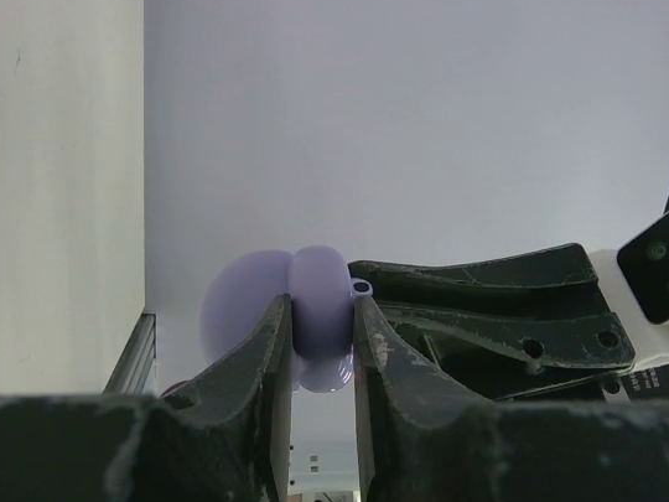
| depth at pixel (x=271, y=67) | 685 millimetres. |
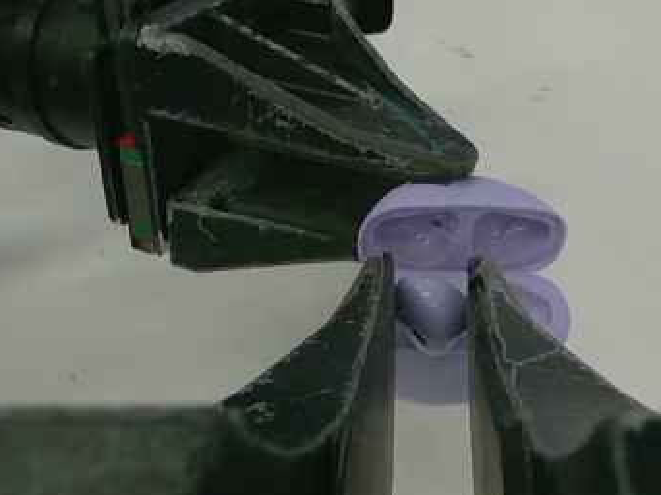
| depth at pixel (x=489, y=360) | 93 millimetres. |
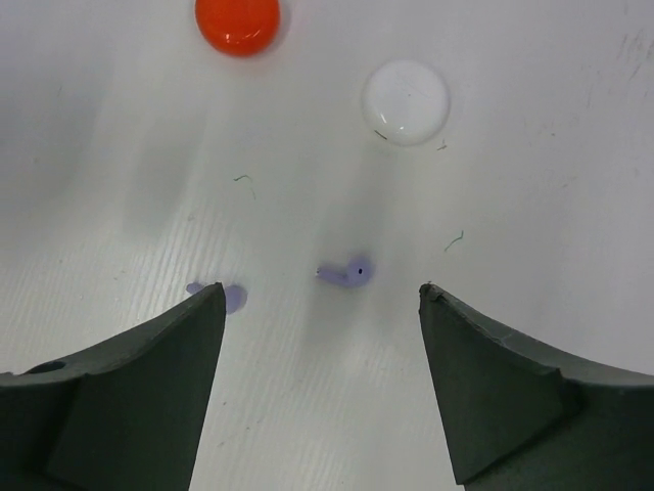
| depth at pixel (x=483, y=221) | 246 millimetres. |
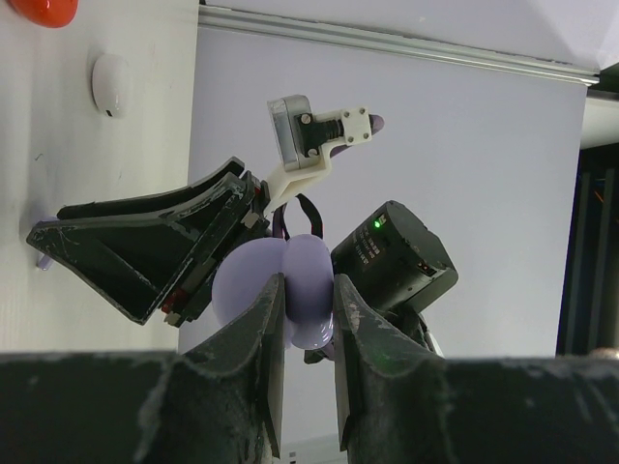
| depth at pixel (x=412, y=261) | 215 millimetres. |
